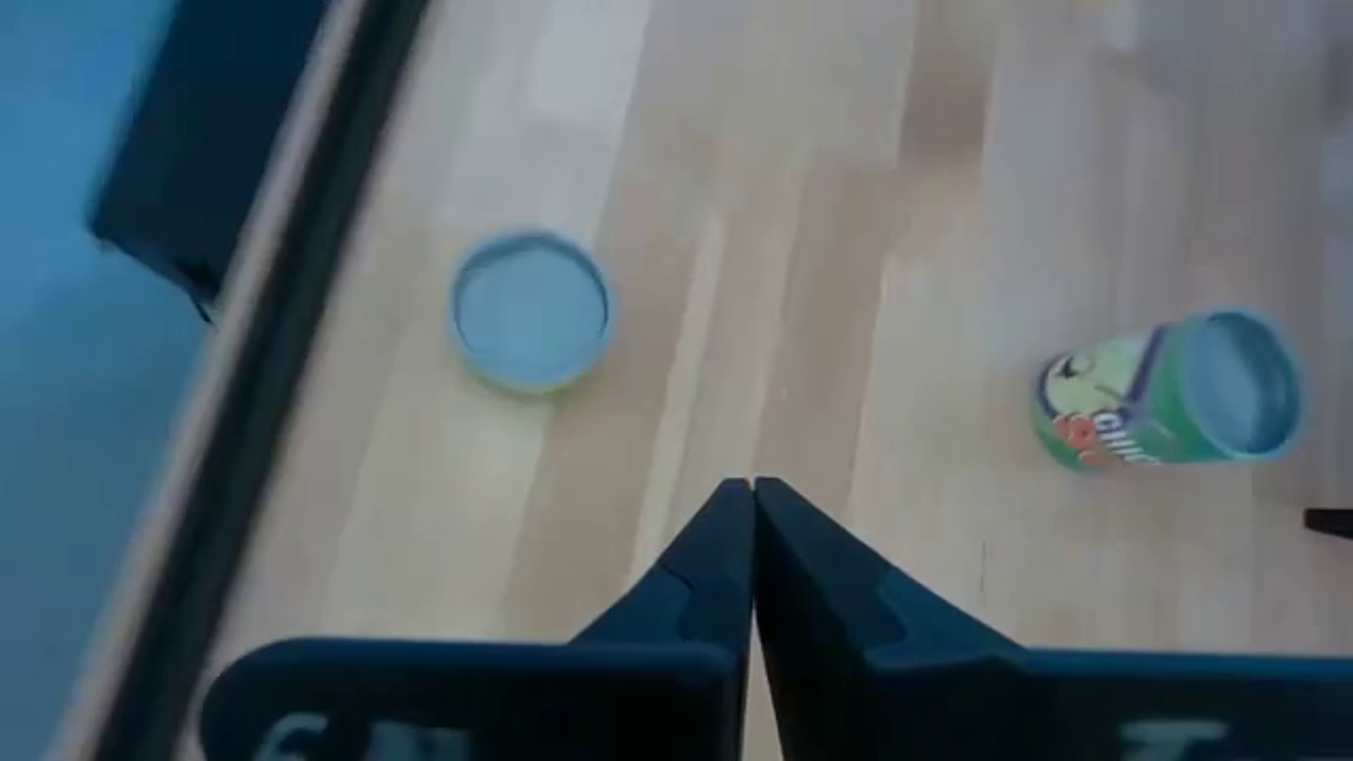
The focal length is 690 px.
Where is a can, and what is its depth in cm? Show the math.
Pixel: (1180, 392)
Opposite edges: (1162, 324), (1170, 461)
Apparent size = √((1170 - 1162)² + (461 - 324)²) = 137 px
Real size ≈ 5.9 cm
Depth = focal length · real size / apparent size = 690 · 5.9 / 137 = 29.7 cm
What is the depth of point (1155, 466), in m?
0.36
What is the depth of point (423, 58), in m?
0.31
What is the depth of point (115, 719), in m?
0.23
